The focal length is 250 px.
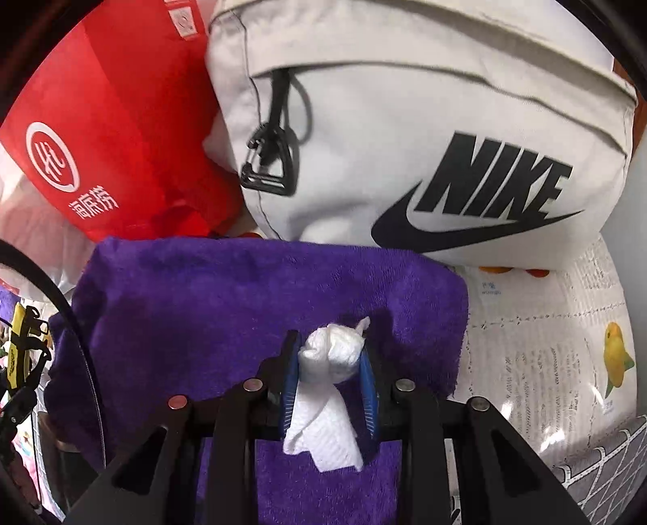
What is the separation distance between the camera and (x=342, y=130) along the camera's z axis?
0.316 feet

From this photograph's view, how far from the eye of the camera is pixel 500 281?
0.156 m

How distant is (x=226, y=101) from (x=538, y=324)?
0.260 meters

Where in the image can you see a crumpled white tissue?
(327, 380)

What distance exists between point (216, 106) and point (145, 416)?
0.255m

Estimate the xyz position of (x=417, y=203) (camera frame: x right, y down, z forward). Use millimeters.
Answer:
(42, -34, 110)

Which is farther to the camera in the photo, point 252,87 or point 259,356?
point 259,356

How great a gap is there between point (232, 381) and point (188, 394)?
0.132 feet

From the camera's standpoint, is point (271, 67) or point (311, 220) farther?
point (311, 220)

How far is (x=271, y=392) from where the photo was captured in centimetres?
7.3

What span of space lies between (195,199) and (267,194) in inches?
2.68

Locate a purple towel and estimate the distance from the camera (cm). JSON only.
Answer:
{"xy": [242, 299], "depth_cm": 16.9}

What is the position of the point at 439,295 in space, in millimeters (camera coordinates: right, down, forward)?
(58, 11, 122)

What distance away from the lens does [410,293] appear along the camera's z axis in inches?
4.97

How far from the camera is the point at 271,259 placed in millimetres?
153

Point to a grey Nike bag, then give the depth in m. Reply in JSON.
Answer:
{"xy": [425, 141], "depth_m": 0.090}

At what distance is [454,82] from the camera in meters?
0.072

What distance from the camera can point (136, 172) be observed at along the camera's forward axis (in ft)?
0.376

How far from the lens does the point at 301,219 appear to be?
13.9cm

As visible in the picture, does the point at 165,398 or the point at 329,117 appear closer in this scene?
the point at 329,117
